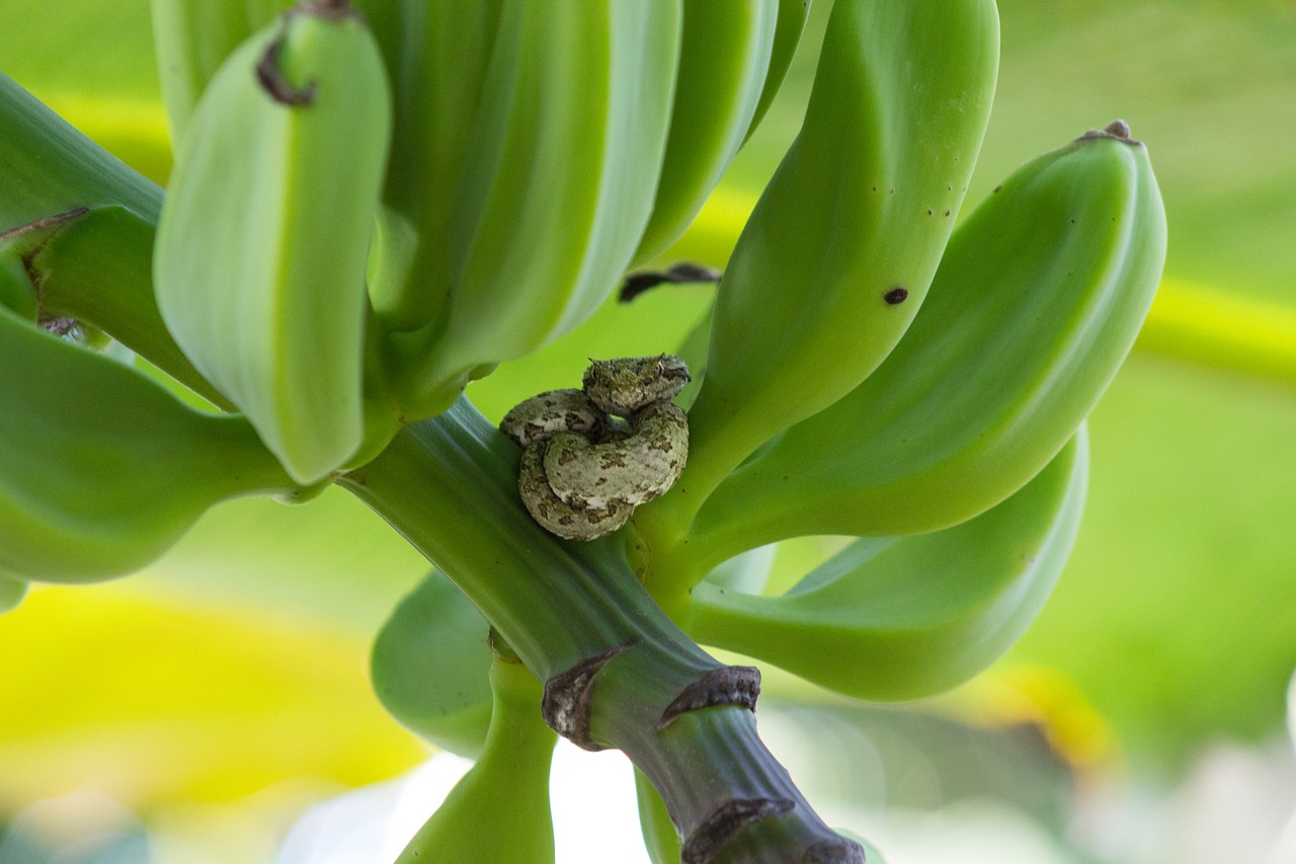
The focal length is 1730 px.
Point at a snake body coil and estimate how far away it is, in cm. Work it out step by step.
Position in the image: (601, 445)
Opposite edges: (531, 513), (685, 366)
Size in the image = √((685 - 531)² + (513 - 366)²) = 213 px
Actual size ≈ 4.6 cm
Depth = focal length × actual size / size in the image = 1730 × 4.6 / 213 = 37.4 cm
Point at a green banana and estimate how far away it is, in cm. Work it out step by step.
Position in the image: (973, 362)
Opposite edges: (717, 557), (1156, 187)
Size in the image = √((1156 - 717)² + (557 - 187)²) = 574 px
Actual size ≈ 13.3 cm
Depth = focal length × actual size / size in the image = 1730 × 13.3 / 574 = 40.1 cm
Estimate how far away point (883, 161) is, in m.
0.373
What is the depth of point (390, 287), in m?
0.378
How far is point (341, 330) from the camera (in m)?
0.311
